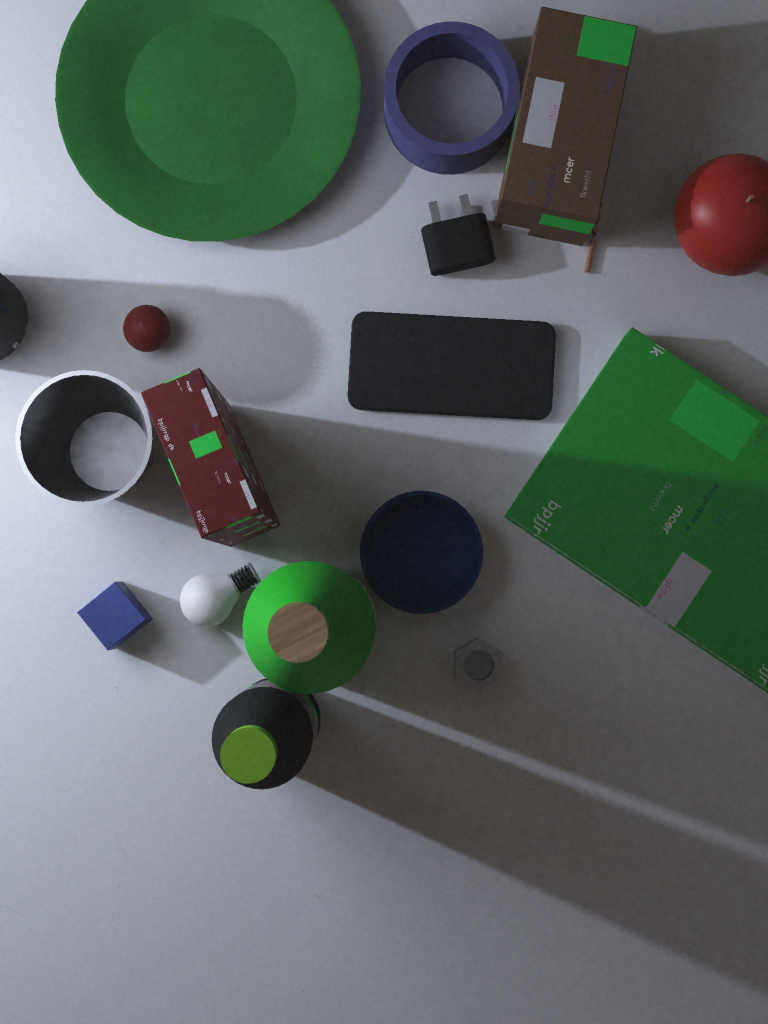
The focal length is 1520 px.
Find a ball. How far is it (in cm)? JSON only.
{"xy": [146, 328], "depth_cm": 103.6}
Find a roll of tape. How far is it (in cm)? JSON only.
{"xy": [458, 47], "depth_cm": 105.7}
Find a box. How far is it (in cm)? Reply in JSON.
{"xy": [564, 126], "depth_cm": 99.5}
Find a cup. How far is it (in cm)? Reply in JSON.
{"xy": [84, 438], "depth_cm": 106.0}
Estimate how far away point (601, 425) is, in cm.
103.8
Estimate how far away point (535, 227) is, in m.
1.046
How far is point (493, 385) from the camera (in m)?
1.058
